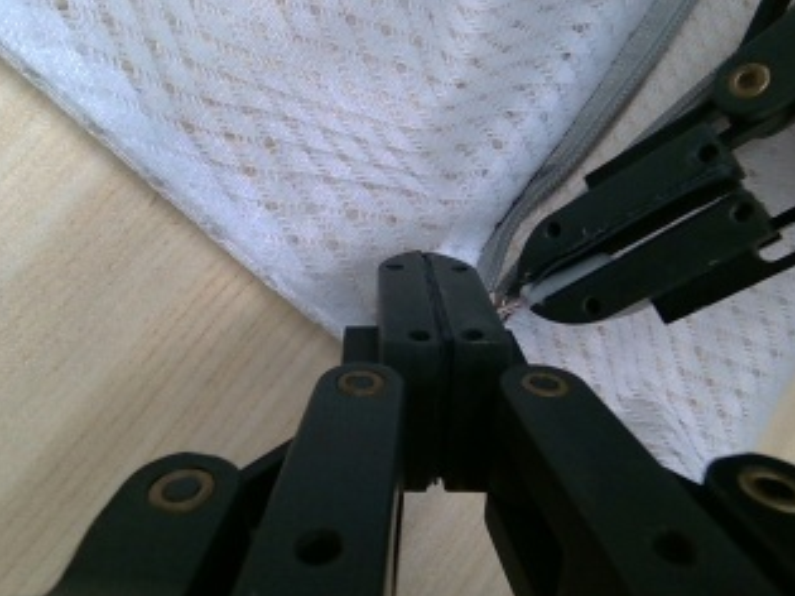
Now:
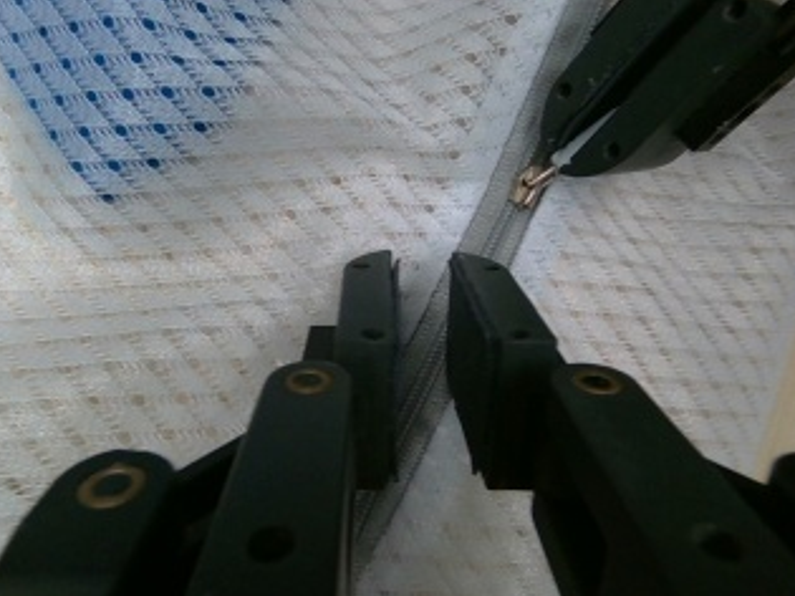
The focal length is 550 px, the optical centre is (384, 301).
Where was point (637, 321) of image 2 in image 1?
hidden
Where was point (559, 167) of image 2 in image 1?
moved
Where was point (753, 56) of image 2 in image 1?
on the gripper
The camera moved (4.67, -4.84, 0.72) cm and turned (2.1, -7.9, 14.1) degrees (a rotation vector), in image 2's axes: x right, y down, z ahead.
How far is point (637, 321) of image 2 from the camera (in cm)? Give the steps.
Match in image 1: hidden, so can't triangulate
Estimated depth ≈ 12.1 cm
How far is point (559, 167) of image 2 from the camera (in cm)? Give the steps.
Match in image 1: it moved, so can't triangulate
Estimated depth ≈ 11.6 cm
